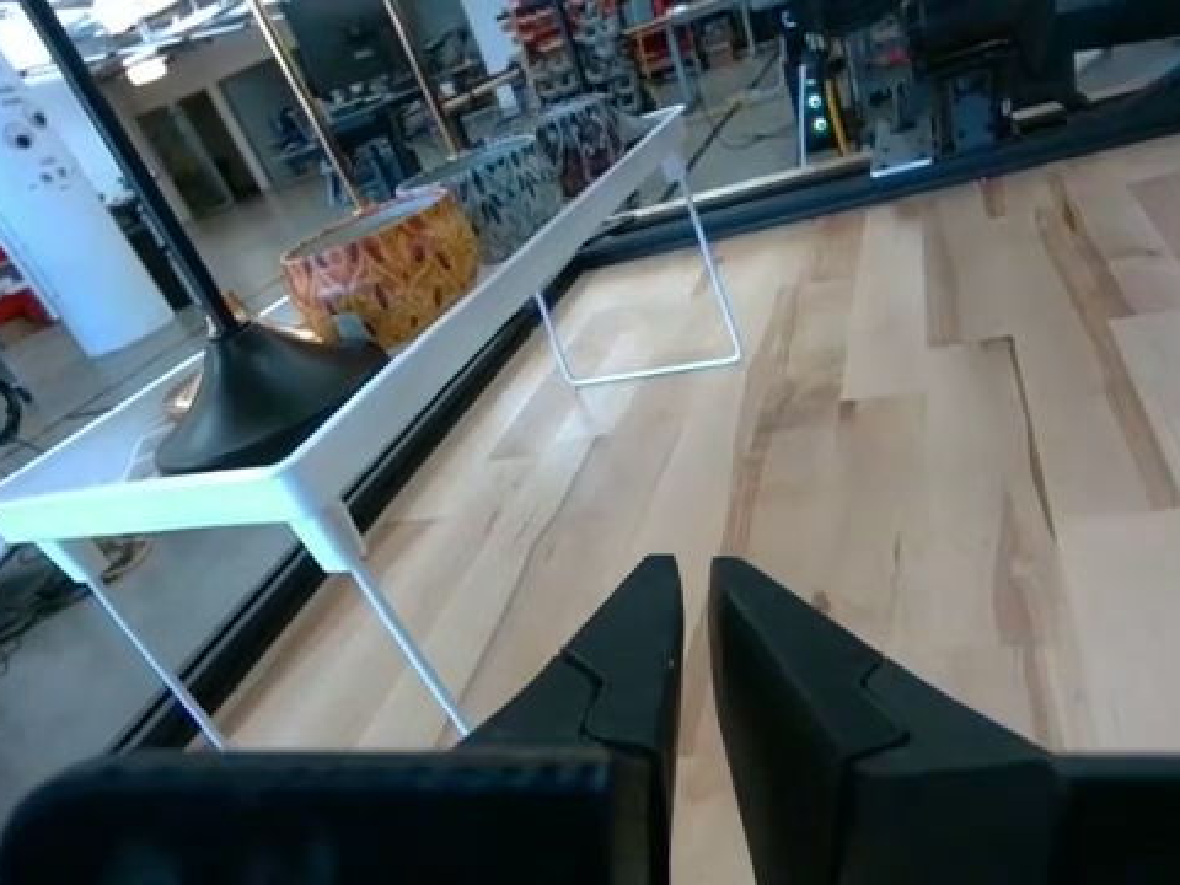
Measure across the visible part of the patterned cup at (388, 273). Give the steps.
Actual size ≈ 6.1 cm
Endpoints: (305, 319), (471, 228)
Size in pixels = √((471 − 305)² + (319 − 228)²) = 189 px
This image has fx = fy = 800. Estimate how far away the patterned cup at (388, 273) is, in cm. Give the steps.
Depth = focal length × actual size / size in pixels = 800 × 6.1 / 189 = 25.8 cm
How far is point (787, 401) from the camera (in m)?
0.46
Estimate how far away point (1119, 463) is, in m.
0.32
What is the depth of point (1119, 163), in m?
0.60
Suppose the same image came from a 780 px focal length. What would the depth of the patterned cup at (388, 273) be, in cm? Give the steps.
Depth = focal length × actual size / size in pixels = 780 × 6.1 / 189 = 25.2 cm
